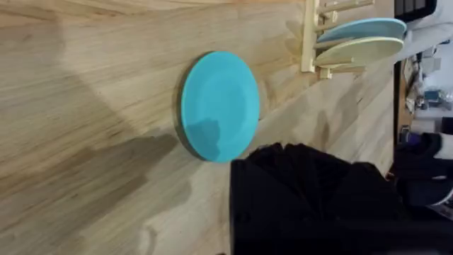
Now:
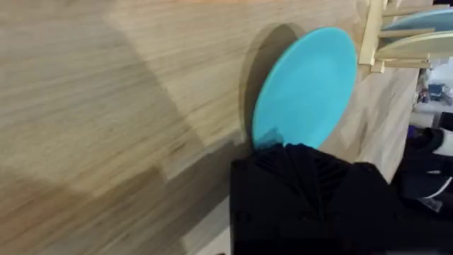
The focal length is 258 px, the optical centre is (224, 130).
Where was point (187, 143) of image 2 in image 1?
[123, 131]
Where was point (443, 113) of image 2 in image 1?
[443, 118]
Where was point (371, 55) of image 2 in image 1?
[309, 64]
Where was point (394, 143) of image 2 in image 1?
[375, 146]
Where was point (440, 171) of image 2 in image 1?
[446, 176]
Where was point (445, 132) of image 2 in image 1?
[443, 136]
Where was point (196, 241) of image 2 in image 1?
[140, 210]
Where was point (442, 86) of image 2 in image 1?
[439, 91]
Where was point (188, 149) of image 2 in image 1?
[124, 135]
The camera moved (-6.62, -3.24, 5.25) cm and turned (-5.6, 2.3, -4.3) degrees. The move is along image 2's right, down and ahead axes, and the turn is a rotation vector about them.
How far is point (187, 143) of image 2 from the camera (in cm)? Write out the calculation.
In image 1: (123, 131)
Lens distortion: small
Without the rotation = (123, 131) rotated by (5.6, -2.3, 4.3) degrees = (111, 97)
Shift in x = 111 - 187 = -76 px
Pixels from centre = 111 - 224 = -113 px
Depth = (focal length * move right - pixels from centre * move ahead) / shift = (258 * (-6.62) - (-113) * 5.25) / (-76) = (-1707.96 - (-593.25)) / (-76) = -1114.71 / (-76) = 14.7 cm
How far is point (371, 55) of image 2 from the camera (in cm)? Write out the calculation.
In image 1: (309, 64)
Lens distortion: small
Without the rotation = (309, 64) rotated by (5.6, -2.3, 4.3) degrees = (306, 44)
Shift in x = 306 - 371 = -65 px
Pixels from centre = 306 - 224 = 82 px
Depth = (focal length * move right - pixels from centre * move ahead) / shift = (258 * (-6.62) - 82 * 5.25) / (-65) = (-1707.96 - 430.5) / (-65) = -2138.46 / (-65) = 32.9 cm
